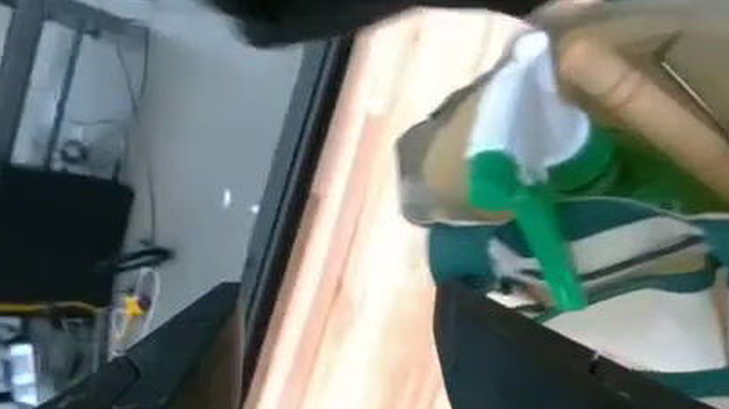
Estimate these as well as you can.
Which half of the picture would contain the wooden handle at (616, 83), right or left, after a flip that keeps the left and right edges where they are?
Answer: Right
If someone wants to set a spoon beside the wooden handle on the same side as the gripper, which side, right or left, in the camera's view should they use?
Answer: Left
